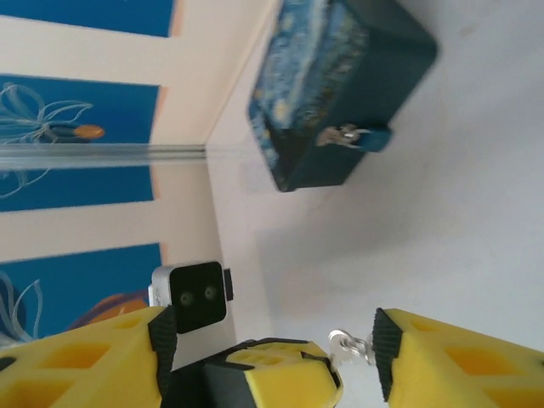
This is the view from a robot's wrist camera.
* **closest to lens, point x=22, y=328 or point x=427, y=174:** point x=427, y=174
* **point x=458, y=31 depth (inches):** 9.1
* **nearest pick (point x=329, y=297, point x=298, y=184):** point x=298, y=184
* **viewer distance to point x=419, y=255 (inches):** 10.9
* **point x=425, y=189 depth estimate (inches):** 10.5
